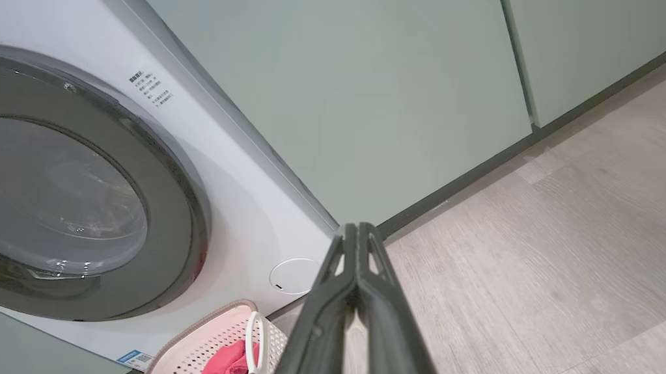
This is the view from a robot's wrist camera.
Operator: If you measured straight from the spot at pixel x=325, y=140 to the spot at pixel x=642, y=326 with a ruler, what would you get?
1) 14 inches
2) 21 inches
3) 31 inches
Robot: 2) 21 inches
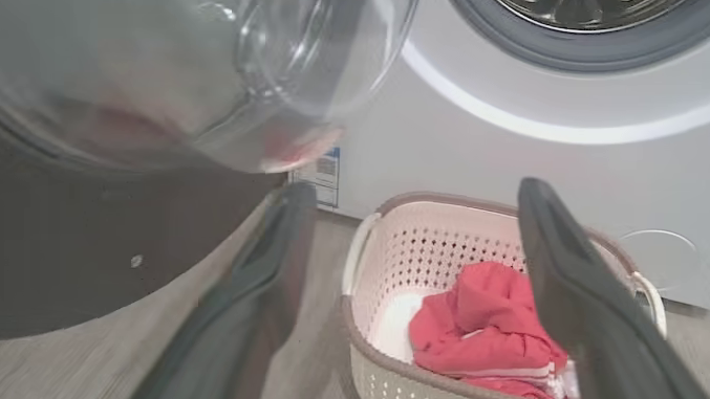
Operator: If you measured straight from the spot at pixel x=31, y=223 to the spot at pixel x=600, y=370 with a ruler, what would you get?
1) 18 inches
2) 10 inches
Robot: 2) 10 inches
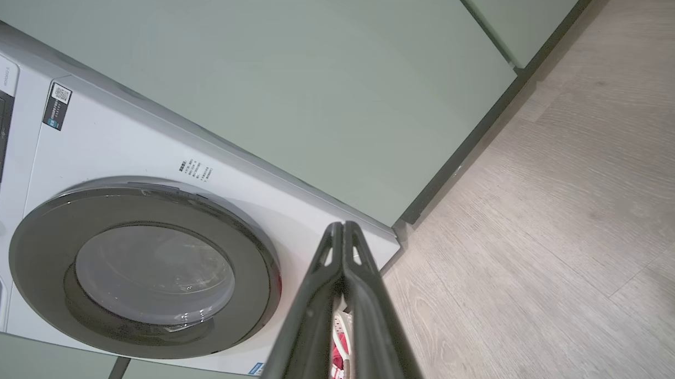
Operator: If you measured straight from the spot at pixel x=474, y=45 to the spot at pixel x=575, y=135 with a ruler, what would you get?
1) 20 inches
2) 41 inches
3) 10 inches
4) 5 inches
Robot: 3) 10 inches
